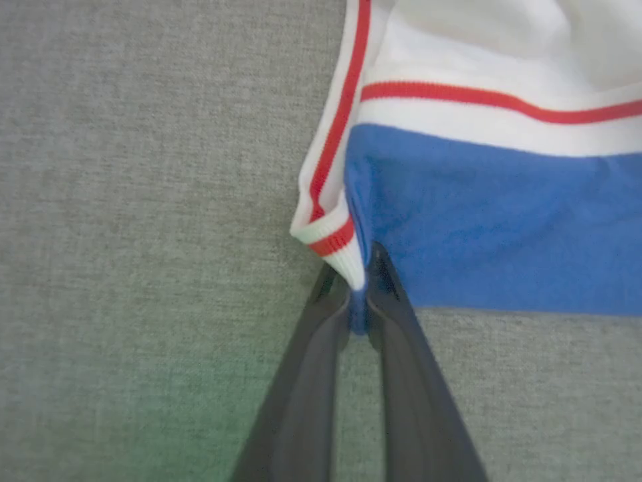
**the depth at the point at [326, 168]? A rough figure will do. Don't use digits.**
Four inches

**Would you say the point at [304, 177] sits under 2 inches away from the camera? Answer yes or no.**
No

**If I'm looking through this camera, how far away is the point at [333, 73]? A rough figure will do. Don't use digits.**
Four inches

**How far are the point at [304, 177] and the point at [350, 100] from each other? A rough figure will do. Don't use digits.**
One inch

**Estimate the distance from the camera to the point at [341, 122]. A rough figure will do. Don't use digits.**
Four inches

